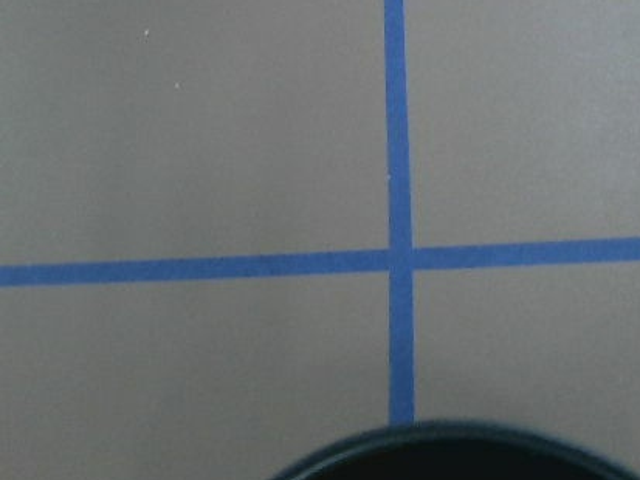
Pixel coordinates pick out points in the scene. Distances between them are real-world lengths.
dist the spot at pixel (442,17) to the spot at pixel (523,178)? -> 9.5 centimeters
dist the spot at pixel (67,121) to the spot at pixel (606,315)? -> 26.9 centimeters
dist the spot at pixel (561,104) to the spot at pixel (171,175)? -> 18.3 centimeters
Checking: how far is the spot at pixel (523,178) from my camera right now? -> 30.6 centimeters
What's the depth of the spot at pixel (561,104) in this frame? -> 31.5 centimeters
